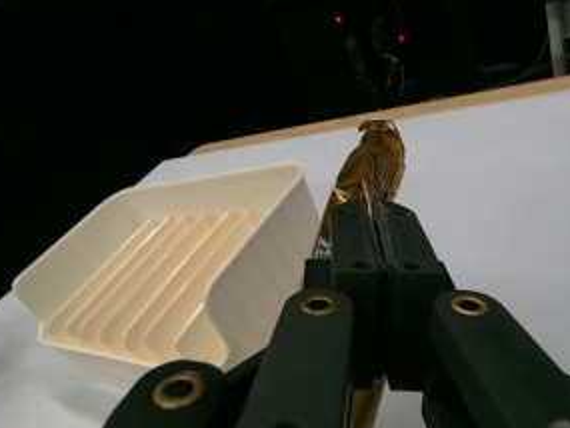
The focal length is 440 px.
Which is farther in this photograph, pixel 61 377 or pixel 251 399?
pixel 61 377

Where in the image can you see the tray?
(179, 267)

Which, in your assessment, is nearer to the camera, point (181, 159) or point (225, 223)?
point (225, 223)

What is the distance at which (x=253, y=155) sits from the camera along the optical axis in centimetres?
61.7

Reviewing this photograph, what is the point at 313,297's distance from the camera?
0.075 meters

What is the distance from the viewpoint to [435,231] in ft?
1.028

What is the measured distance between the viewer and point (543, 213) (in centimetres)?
27.7

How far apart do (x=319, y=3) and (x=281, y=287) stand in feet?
4.904

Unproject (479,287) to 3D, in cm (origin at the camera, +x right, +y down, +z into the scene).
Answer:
(11.9, 4.5, 25.4)

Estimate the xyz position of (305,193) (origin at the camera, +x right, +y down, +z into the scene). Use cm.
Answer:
(1.3, -1.4, 28.0)

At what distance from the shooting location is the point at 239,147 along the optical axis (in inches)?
26.53

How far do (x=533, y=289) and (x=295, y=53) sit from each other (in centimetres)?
142.4

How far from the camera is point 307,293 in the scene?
0.076 m

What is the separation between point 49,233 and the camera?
49.74 inches

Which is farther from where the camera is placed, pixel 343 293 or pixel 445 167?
pixel 445 167

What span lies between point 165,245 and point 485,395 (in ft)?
1.119

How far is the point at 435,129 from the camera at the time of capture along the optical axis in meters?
0.436

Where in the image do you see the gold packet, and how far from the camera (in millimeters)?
(369,165), 143 millimeters

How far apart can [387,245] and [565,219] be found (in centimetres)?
23.7
